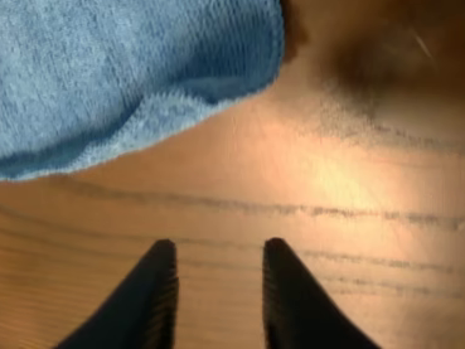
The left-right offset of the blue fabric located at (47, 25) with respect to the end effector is 6.3 centimetres left.
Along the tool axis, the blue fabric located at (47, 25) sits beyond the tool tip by 8.1 centimetres.
